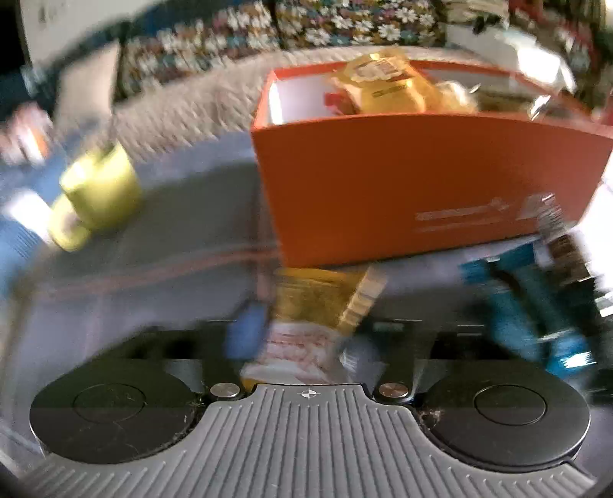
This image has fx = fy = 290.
What's the camera depth reading for the orange box at (414, 184)?
0.143m
Give the 3D distance separating the green mug at (96, 195) and the orange box at (414, 184).
0.292m
Need depth of the green mug at (96, 195) from the camera.
0.232m
Where along the depth axis is point (379, 171), counting from the camera?
0.137m
So how far away from us is point (519, 290) in this picture?
0.128m
What's farther from the viewpoint: point (304, 117) or point (305, 277)?
Point (304, 117)
